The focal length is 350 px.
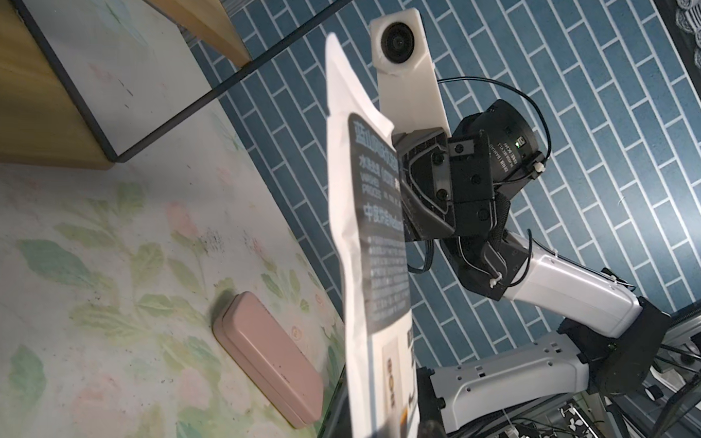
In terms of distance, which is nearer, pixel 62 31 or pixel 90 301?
pixel 90 301

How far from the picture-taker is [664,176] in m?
0.645

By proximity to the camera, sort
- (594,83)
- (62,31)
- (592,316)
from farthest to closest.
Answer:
(594,83)
(62,31)
(592,316)

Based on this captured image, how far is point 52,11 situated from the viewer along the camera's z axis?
41.2 cm

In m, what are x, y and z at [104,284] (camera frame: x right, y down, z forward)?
(-0.192, 0.049, 0.294)

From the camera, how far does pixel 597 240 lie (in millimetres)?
674

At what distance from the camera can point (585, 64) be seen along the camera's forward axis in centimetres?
65.8

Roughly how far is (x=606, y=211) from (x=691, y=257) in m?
0.200

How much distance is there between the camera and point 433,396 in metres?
0.426

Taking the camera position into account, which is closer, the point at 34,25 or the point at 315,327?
the point at 34,25

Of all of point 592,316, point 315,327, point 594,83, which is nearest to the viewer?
point 592,316

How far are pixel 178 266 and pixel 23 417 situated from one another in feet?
0.588

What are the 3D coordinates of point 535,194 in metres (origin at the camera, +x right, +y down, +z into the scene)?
(0.390, -0.045, 0.689)

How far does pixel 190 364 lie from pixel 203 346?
2.4 centimetres

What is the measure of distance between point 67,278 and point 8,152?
94 mm

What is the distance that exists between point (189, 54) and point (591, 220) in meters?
0.861

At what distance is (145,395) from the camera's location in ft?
0.901

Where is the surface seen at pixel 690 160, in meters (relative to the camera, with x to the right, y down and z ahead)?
(0.694, -0.112, 0.635)

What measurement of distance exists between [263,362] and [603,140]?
0.735 metres

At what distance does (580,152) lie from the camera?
669mm

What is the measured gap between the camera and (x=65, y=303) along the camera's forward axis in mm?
261

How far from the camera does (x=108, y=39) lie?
481 mm

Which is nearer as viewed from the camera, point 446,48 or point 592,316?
point 592,316
